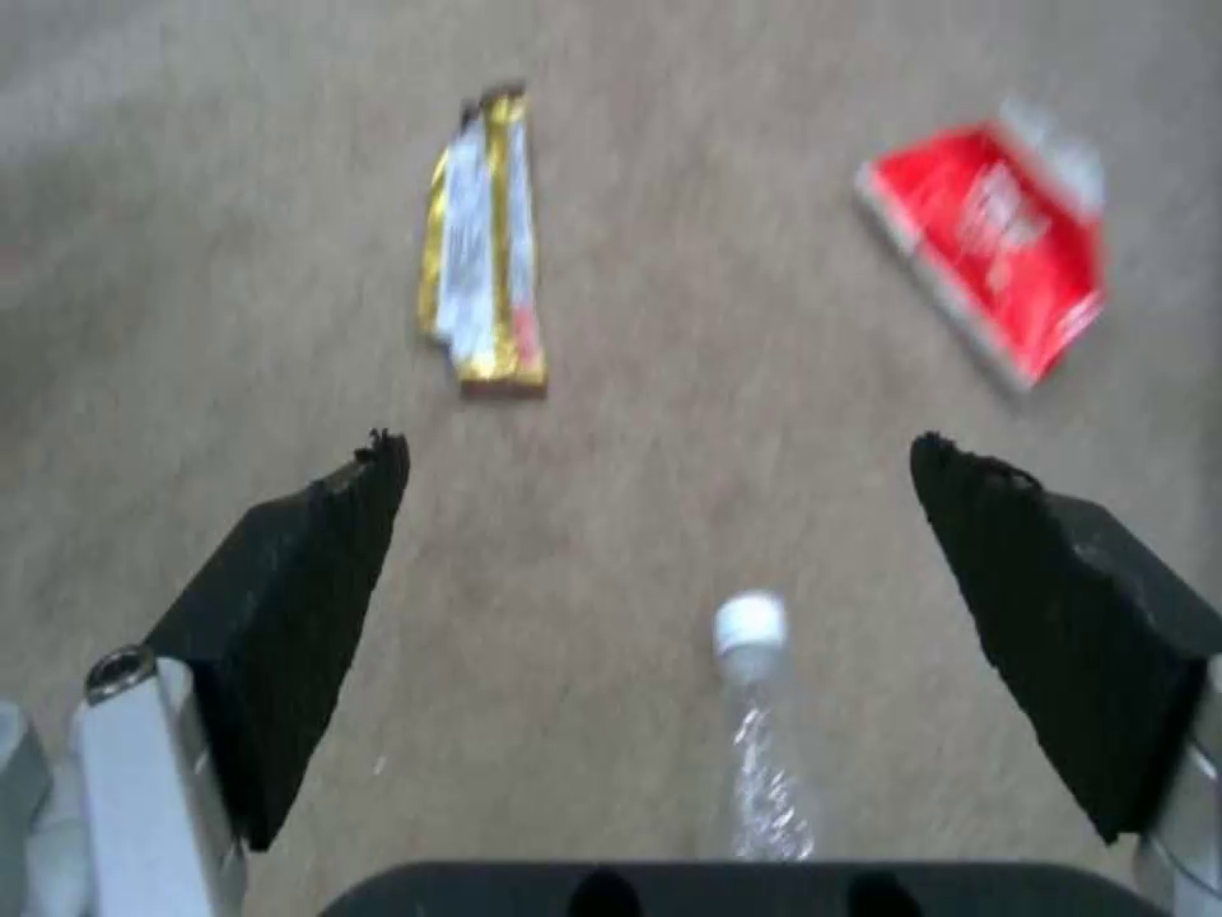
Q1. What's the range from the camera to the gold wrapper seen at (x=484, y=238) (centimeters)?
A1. The range from the camera to the gold wrapper seen at (x=484, y=238) is 38.9 centimeters.

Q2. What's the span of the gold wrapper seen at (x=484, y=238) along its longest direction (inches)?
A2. The longest visible dimension of the gold wrapper seen at (x=484, y=238) is 7.1 inches.

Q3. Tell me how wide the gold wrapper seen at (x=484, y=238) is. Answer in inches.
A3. To grasp the gold wrapper seen at (x=484, y=238), the gripper must open about 2.8 inches.

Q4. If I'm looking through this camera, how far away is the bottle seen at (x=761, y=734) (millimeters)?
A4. The distance from the camera to the bottle seen at (x=761, y=734) is 282 millimeters.

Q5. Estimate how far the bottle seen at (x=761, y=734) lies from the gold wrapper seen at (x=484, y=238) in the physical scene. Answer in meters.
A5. Straight-line distance, the gold wrapper seen at (x=484, y=238) to the bottle seen at (x=761, y=734): 0.269 meters.

